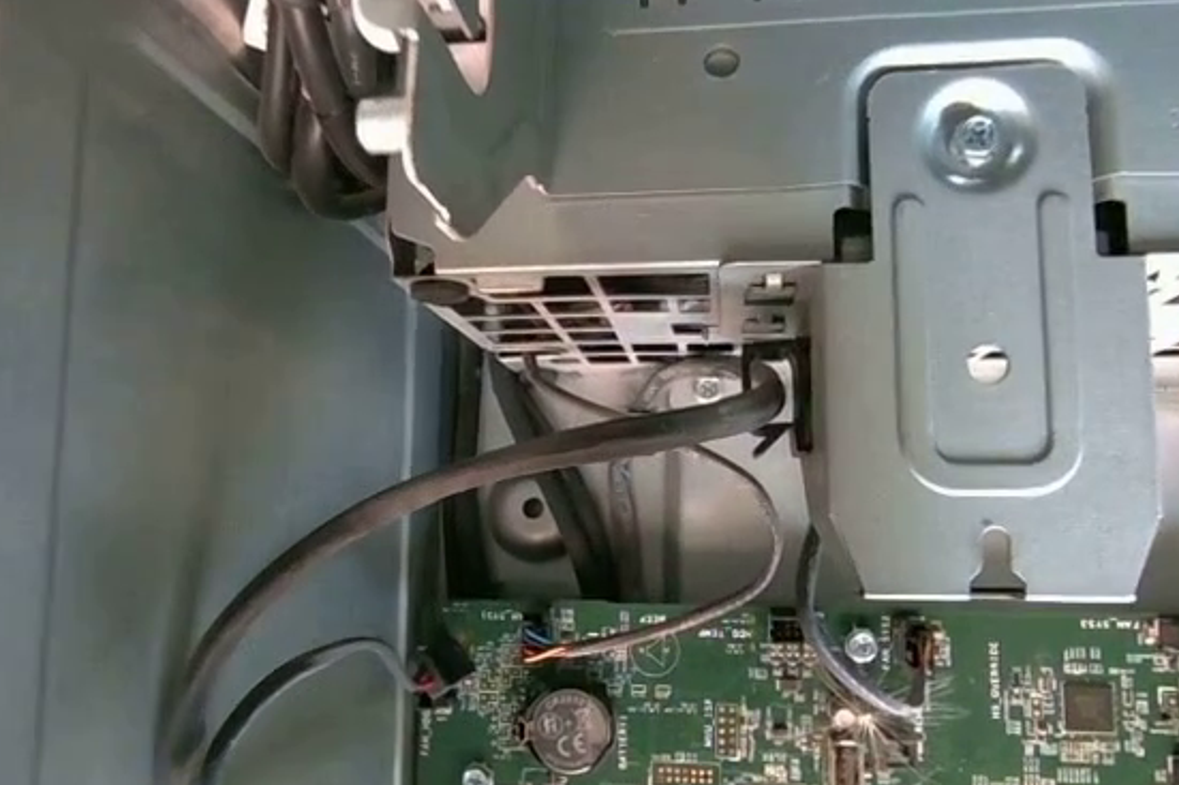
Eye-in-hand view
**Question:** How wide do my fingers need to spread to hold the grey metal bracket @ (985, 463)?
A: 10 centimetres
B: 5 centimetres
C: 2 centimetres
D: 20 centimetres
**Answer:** B: 5 centimetres

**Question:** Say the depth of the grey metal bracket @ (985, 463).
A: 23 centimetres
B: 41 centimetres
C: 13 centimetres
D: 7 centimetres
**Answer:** C: 13 centimetres

